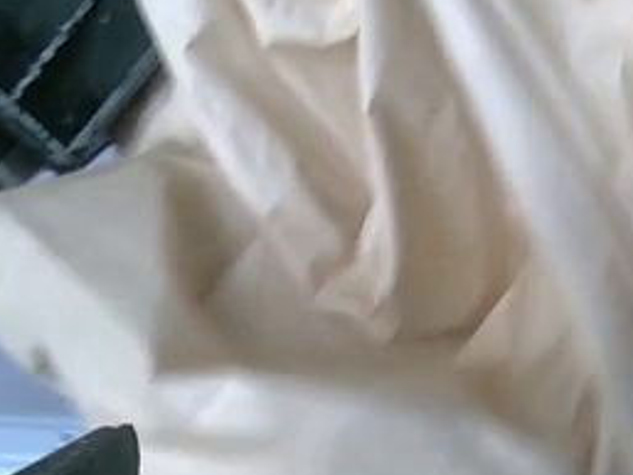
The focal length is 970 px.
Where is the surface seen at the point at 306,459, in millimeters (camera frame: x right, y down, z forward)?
(-2, 46, 197)

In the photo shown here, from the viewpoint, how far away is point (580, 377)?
185mm

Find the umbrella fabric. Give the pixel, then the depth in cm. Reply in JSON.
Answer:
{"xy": [565, 166], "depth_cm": 19.4}

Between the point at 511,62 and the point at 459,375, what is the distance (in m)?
0.066

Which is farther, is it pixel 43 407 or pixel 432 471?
pixel 43 407

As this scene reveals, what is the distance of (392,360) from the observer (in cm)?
20.8

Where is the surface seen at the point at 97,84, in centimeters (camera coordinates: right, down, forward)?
(-6.1, -4.3, 28.4)

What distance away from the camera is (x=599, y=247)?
0.190m

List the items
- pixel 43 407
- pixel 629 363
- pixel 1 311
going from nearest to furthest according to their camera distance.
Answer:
pixel 629 363
pixel 1 311
pixel 43 407

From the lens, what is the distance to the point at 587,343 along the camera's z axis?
0.606ft

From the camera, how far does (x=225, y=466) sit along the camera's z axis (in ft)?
0.676

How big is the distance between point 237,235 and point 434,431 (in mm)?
77

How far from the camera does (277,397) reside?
0.197 m

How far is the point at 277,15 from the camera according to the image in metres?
0.227

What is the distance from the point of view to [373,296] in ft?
0.717

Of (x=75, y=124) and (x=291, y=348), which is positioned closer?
(x=291, y=348)

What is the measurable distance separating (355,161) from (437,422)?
7.1 cm

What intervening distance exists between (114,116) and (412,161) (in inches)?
4.18
